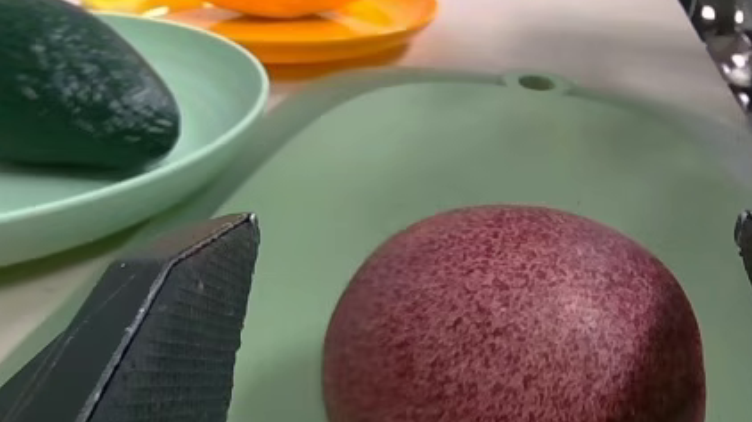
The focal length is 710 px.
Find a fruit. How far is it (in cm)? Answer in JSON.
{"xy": [515, 360], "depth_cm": 9.9}
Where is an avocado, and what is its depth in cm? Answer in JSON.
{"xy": [9, 70], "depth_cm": 20.1}
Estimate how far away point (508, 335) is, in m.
0.10
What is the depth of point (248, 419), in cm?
14.2
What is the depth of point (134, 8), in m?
0.37
